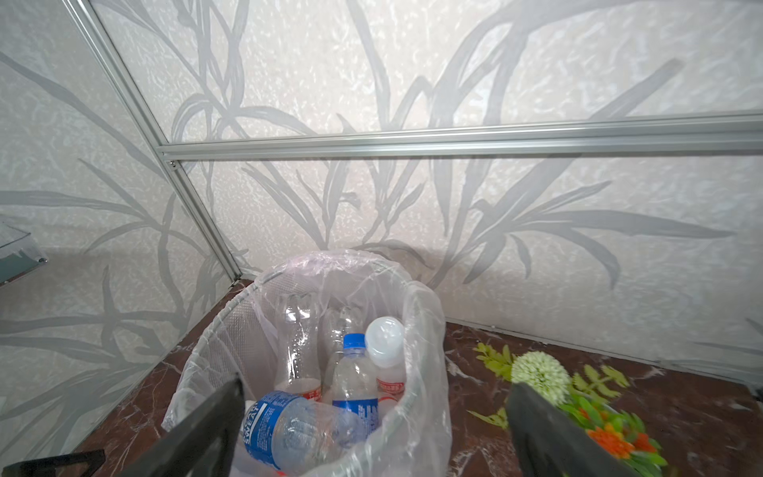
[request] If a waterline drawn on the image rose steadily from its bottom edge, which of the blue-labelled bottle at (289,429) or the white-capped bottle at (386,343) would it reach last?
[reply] the white-capped bottle
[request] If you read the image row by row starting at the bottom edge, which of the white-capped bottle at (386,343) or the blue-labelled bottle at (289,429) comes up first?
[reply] the blue-labelled bottle
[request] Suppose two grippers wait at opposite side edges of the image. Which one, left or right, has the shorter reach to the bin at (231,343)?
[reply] left
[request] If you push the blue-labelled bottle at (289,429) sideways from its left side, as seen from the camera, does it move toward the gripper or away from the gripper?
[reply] toward the gripper
